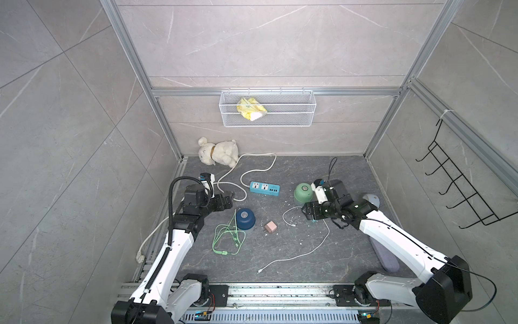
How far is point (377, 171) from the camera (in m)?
1.213
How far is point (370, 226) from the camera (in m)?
0.522
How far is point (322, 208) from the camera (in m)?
0.703
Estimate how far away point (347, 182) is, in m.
1.110
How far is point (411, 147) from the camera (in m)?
0.927
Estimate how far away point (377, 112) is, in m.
1.047
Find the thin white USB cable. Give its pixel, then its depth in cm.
(324, 222), 94.6 cm
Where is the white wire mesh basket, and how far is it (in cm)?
(283, 105), 92.8 cm
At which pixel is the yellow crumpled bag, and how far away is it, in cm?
(250, 108), 86.5 cm
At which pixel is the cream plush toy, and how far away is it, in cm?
(228, 155), 110.7 cm
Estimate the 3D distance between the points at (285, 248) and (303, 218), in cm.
17.6
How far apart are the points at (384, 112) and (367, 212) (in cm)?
75.2
